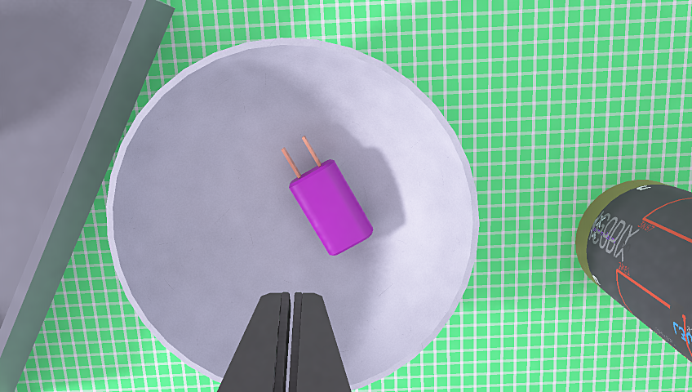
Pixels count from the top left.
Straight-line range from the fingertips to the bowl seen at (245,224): 19.4 cm.
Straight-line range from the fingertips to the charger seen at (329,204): 16.6 cm.
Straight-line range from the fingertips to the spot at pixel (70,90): 23.6 cm.
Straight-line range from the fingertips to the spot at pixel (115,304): 24.3 cm.
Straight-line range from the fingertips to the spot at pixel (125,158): 16.1 cm.
